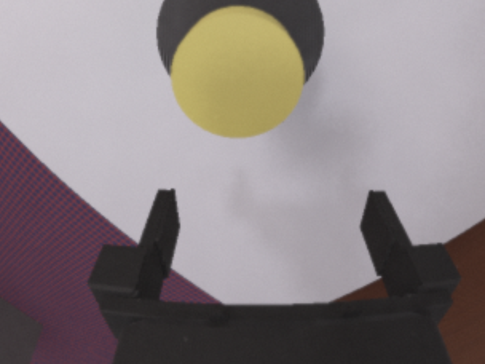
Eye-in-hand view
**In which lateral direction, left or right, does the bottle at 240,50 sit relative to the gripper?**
Left.

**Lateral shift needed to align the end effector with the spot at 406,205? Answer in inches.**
Right by 5.6 in.

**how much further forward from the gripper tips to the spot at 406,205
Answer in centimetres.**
13.3 cm.

